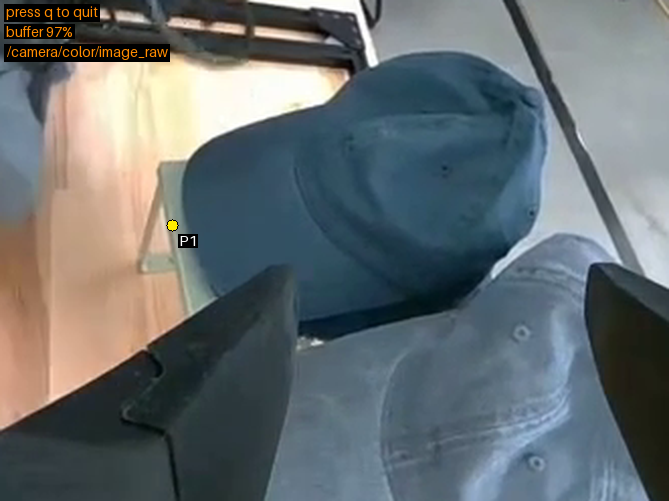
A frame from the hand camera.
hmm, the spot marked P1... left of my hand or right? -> Left.
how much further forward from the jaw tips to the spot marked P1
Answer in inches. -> Around 11.3 inches.
